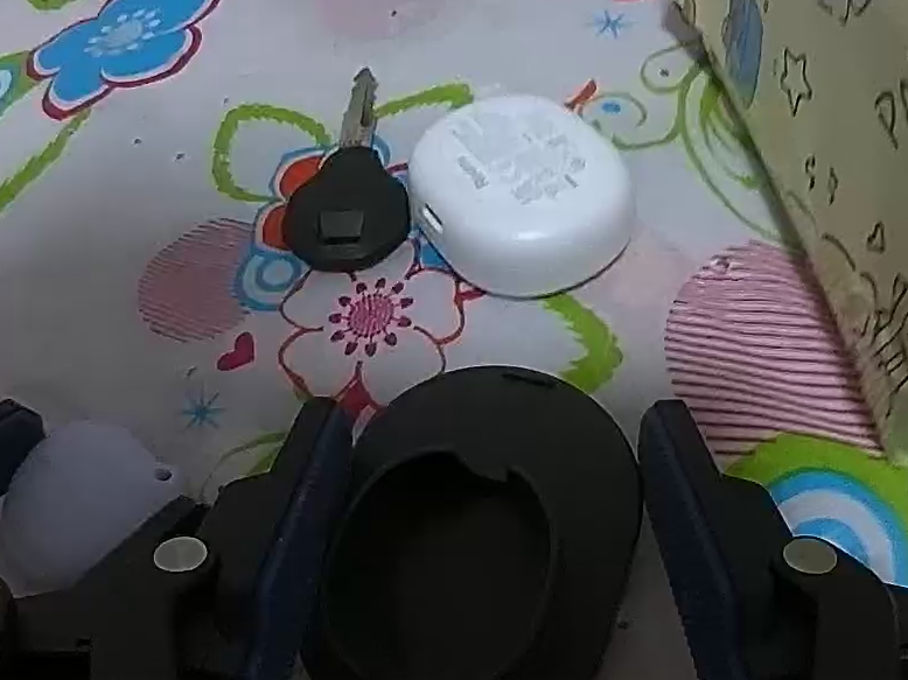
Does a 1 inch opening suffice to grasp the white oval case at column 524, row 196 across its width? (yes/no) No
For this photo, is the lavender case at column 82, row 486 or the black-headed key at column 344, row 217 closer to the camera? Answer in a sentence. Of the lavender case at column 82, row 486 and the black-headed key at column 344, row 217, nearest the camera position is the lavender case.
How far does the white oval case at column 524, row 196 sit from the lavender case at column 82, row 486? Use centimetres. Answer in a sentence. As the crow flies, the lavender case at column 82, row 486 to the white oval case at column 524, row 196 is 10.8 centimetres.
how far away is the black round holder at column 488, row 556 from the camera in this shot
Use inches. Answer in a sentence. The distance from the camera to the black round holder at column 488, row 556 is 4.3 inches.
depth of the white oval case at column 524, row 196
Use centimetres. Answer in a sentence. The white oval case at column 524, row 196 is at a depth of 14.9 centimetres.
